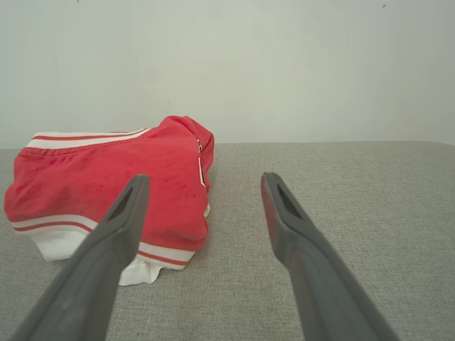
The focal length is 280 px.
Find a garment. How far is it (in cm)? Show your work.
Location: (76, 168)
Edge pixels: (4, 199), (207, 199)
Size in pixels = 207 - 4 = 203 px
Physical size ≈ 15.3 cm
Distance = focal length * physical size / size in pixels = 280 * 15.3 / 203 = 21.1 cm
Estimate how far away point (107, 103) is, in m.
0.623
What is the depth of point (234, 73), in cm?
56.8
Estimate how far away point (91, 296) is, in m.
0.066
